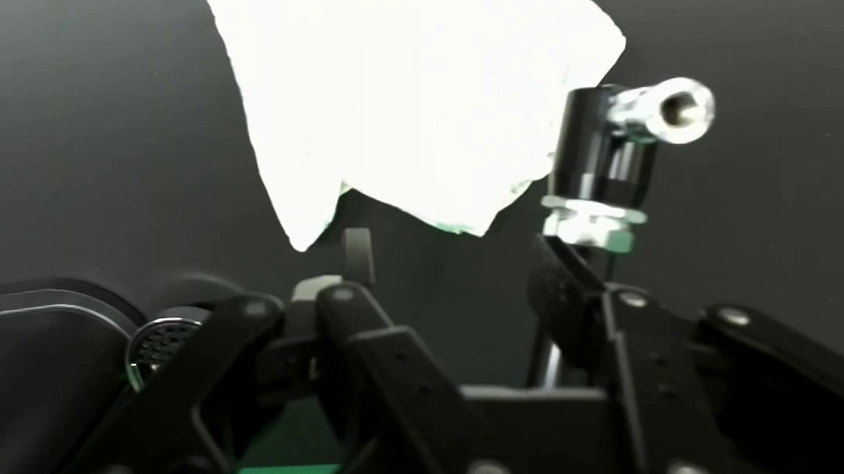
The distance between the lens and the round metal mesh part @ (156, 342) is 38.7 cm.
